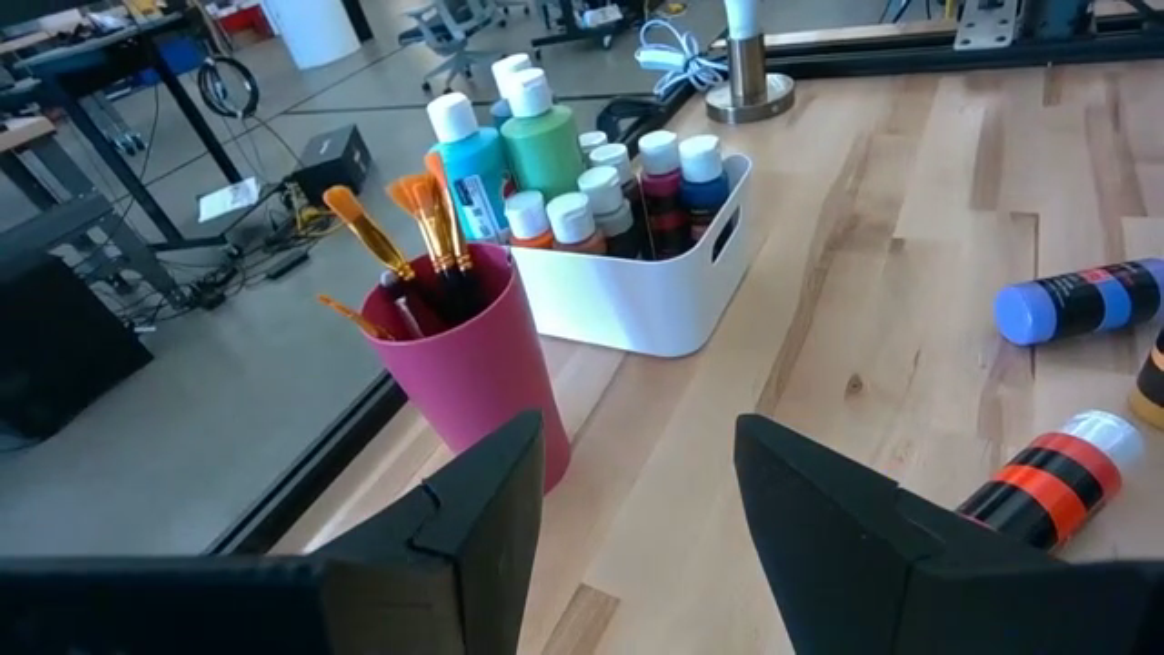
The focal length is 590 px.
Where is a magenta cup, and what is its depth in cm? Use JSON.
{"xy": [470, 373], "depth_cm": 25.8}
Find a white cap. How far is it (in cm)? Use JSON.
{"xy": [701, 161], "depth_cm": 35.0}
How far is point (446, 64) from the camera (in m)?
3.511
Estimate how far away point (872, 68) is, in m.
0.503
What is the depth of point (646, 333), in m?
0.339
